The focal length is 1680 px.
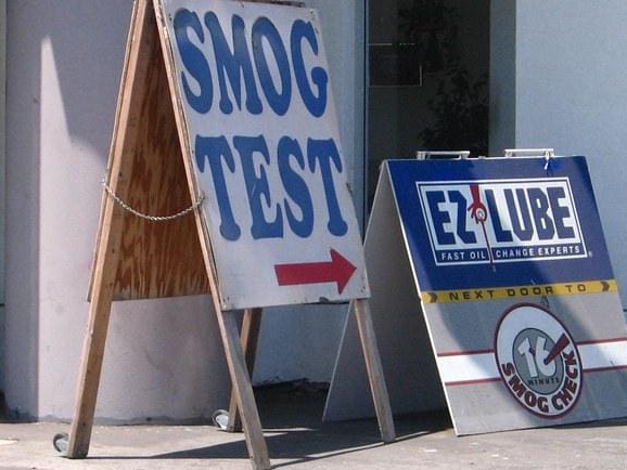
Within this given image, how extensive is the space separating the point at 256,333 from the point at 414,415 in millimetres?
1385

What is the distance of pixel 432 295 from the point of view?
9543mm

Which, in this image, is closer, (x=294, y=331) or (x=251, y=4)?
(x=251, y=4)

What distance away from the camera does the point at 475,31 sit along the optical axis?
1394 centimetres

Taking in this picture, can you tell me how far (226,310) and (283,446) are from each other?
46.0 inches

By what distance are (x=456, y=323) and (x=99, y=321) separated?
215 centimetres

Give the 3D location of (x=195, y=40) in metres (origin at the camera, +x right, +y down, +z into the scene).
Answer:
(-0.60, -1.00, 8.66)

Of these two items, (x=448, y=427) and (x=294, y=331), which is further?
(x=294, y=331)

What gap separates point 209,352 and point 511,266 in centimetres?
187

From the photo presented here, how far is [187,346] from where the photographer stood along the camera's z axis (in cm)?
994

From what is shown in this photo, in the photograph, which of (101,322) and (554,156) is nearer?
(101,322)

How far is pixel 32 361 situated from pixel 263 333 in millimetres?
1874

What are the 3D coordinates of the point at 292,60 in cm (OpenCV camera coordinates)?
(-12, -96, 922)

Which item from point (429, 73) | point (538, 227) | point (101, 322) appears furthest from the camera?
point (429, 73)

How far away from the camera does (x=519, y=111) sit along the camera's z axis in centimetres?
1117

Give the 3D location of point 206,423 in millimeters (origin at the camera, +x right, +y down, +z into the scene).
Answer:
(-637, 1130, 10030)

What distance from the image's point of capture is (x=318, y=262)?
8970mm

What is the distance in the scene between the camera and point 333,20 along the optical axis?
11.6 metres

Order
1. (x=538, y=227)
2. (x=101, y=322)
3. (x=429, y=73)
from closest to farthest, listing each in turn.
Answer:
(x=101, y=322) → (x=538, y=227) → (x=429, y=73)

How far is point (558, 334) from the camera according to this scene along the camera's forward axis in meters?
9.90

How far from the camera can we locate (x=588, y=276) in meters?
10.2

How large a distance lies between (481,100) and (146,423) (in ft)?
16.5

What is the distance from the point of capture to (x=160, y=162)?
29.4 feet
